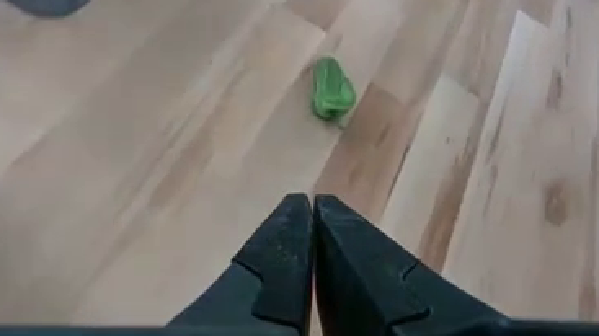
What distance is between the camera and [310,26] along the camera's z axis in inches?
14.79

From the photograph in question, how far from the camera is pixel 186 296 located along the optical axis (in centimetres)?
25.1

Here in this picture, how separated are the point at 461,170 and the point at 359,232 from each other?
0.945 ft

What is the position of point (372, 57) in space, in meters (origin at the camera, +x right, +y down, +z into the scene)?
(0.053, -0.080, 0.383)

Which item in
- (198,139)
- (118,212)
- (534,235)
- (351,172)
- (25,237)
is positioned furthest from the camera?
(534,235)

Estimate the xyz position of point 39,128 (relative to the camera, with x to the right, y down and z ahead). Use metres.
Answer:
(-0.134, -0.021, 0.264)

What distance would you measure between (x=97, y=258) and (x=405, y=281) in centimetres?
20.6

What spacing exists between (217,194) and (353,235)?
0.205m

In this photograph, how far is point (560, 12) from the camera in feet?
1.683

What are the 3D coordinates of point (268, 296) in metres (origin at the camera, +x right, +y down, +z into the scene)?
(-0.004, 0.015, 0.065)

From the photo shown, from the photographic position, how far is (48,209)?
0.246m

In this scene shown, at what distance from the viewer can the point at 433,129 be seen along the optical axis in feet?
1.209

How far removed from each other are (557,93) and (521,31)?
0.068 meters

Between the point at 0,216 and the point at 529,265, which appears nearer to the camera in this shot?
the point at 0,216

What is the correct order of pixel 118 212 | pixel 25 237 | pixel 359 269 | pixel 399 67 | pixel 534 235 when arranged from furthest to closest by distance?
pixel 399 67, pixel 534 235, pixel 118 212, pixel 25 237, pixel 359 269

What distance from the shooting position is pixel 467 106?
393mm

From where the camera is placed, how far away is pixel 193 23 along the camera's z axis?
0.337 m

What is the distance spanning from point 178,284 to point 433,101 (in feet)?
0.742

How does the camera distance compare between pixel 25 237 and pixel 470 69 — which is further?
pixel 470 69

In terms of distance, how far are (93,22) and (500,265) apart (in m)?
0.287

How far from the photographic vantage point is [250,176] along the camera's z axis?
0.296 m

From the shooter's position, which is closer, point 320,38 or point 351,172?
point 351,172

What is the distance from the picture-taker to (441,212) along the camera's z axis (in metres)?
0.334
